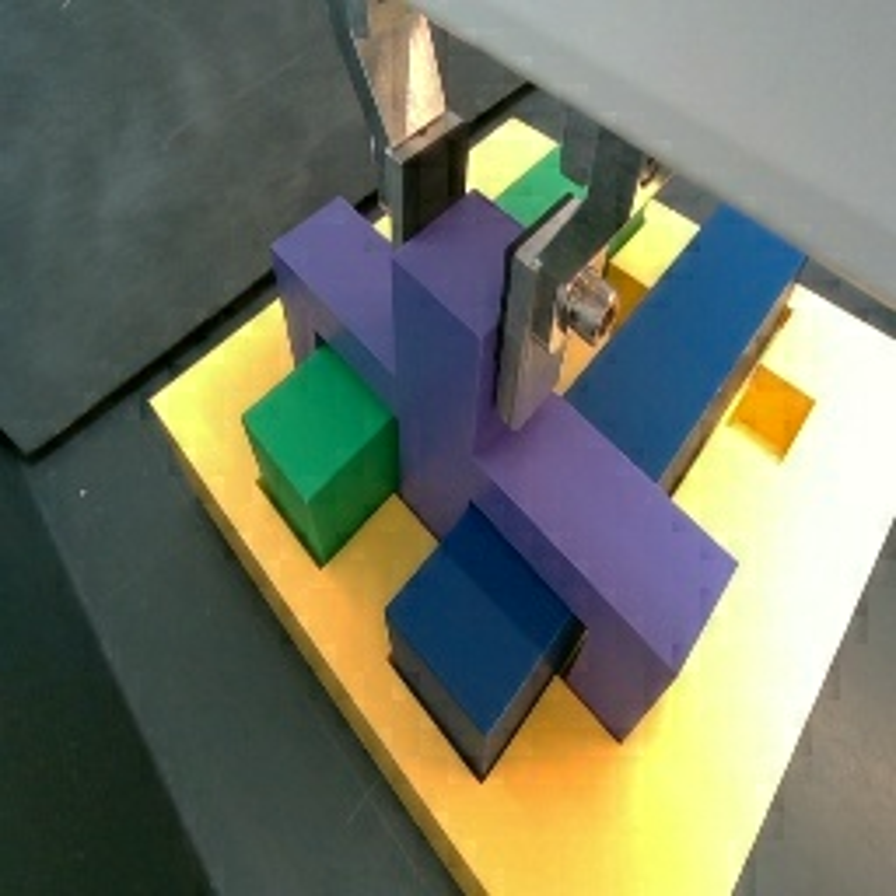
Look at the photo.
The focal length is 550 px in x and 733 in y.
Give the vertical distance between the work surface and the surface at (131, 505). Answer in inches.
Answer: Approx. 0.0 in.
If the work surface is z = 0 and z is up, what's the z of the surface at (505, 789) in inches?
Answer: Approx. 2.0 in.
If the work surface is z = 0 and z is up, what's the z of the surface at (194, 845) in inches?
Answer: Approx. 0.0 in.
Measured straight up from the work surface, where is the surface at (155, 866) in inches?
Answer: Approx. 0.8 in.
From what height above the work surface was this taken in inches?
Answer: Approx. 8.3 in.
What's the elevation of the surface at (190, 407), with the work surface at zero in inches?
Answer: Approx. 2.1 in.
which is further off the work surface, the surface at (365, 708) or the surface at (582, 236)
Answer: The surface at (582, 236).
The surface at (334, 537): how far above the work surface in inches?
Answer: Approx. 2.3 in.
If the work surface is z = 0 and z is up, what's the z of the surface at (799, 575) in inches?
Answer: Approx. 2.0 in.
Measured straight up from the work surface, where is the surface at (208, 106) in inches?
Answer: Approx. 2.6 in.
